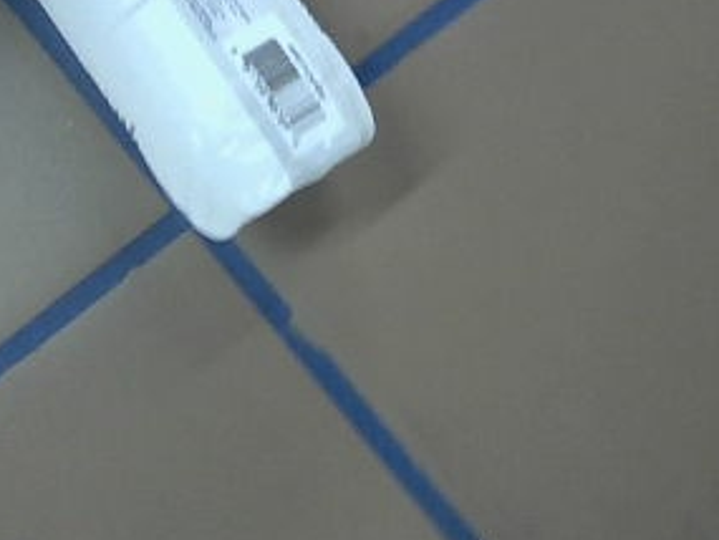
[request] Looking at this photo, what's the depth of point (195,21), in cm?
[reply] It's 35.5 centimeters away.
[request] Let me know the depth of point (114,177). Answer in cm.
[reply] Depth: 43.1 centimeters.
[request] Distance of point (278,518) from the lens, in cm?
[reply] I'd say 44.1 centimeters.
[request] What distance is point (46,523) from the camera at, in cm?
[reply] The depth is 43.7 centimeters.
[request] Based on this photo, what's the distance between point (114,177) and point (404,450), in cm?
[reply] I'd say 14.7 centimeters.
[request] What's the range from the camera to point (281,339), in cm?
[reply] It's roughly 43.8 centimeters from the lens.
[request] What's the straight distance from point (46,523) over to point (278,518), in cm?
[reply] The distance is about 8.5 centimeters.
